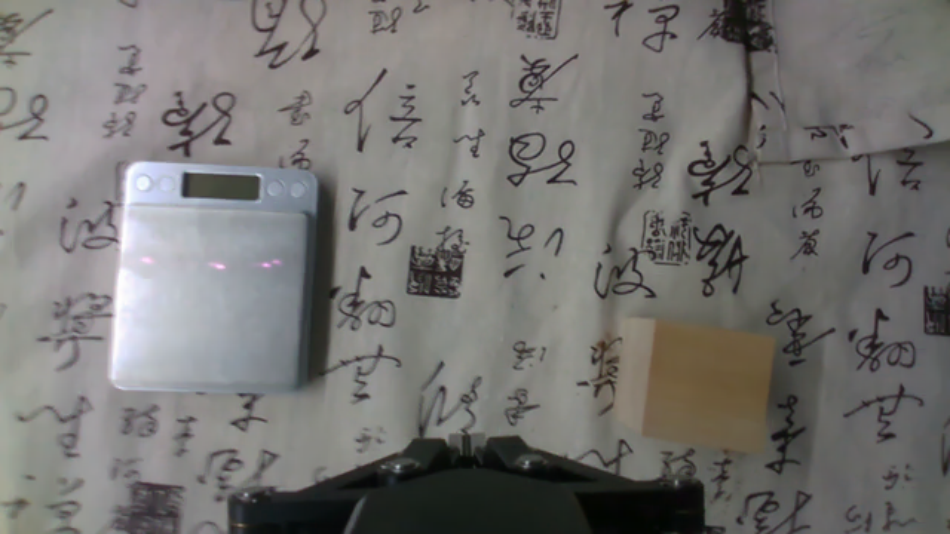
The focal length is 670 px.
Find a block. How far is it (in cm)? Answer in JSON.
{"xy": [693, 373], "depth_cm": 32.5}
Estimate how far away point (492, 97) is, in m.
0.389
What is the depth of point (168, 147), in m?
0.382
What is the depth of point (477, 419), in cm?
37.6
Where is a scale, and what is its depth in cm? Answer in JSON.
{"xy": [218, 221], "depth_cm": 36.9}
